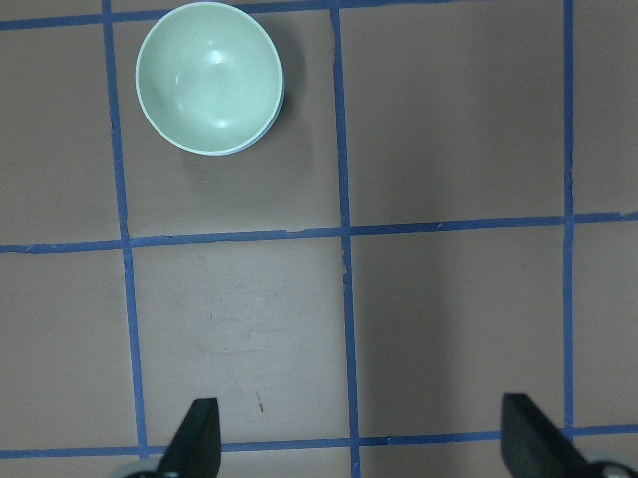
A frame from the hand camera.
- In the wrist camera image, what side-to-side and up-down translation aligns the tool tip with the green bowl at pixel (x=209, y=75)?
- 132 mm left; 193 mm up
- how far do the fingers have to go forward to get to the green bowl
- 346 mm
